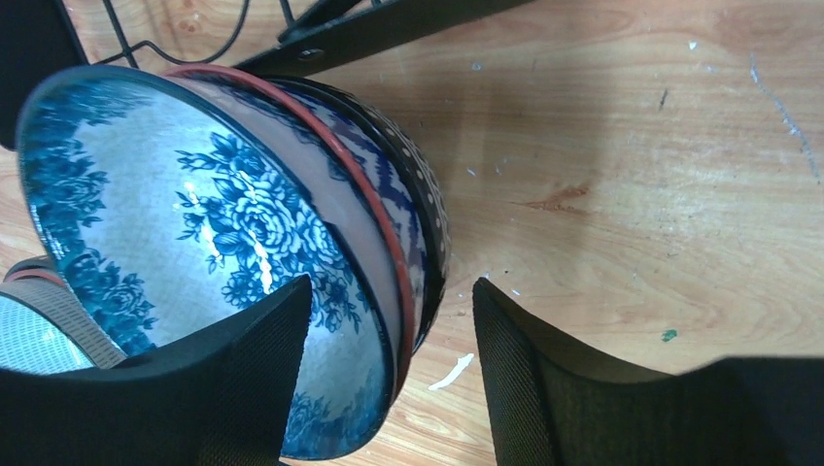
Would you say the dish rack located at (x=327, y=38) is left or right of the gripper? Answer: Left.
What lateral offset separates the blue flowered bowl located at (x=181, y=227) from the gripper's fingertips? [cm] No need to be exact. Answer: 8 centimeters to the left.
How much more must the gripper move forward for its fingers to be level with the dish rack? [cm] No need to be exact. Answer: 3 centimeters.
